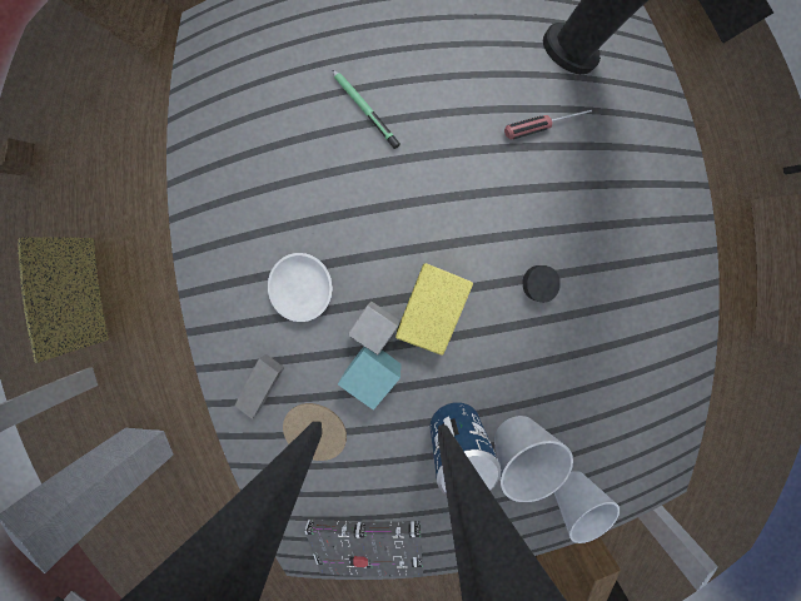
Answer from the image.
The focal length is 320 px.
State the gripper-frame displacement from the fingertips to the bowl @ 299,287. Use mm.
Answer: Left 116 mm / up 42 mm / forward 253 mm.
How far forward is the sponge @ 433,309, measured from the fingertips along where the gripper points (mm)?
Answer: 219 mm.
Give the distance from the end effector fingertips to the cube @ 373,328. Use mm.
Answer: 216 mm.
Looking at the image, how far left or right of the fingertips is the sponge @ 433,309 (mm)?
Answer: Right 43 mm.
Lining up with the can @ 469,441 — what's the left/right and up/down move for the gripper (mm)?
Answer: Right 78 mm / down 104 mm.
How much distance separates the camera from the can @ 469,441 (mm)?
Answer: 301 mm.
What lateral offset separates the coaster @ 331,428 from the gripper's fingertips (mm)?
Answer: Left 86 mm.
